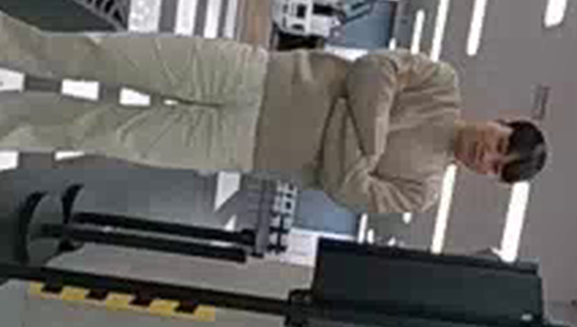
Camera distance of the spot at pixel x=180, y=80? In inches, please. The spot at pixel x=180, y=80 sits about 67.3 inches away.
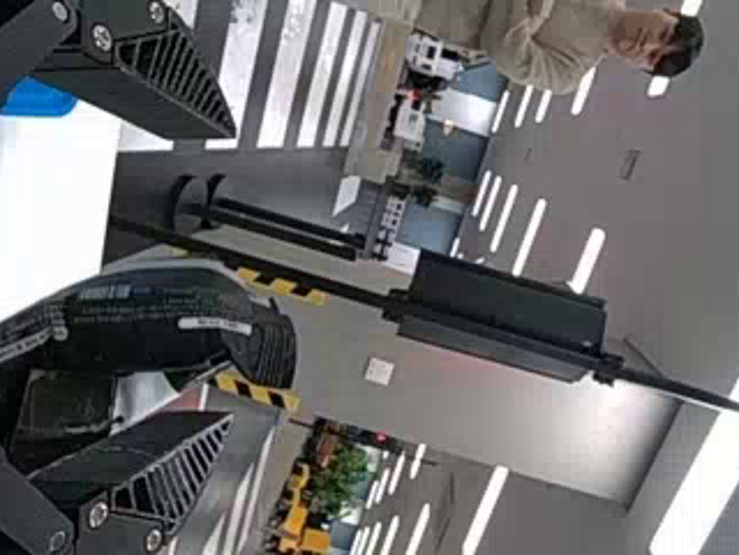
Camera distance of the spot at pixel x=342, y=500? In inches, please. The spot at pixel x=342, y=500 sits about 292.0 inches away.
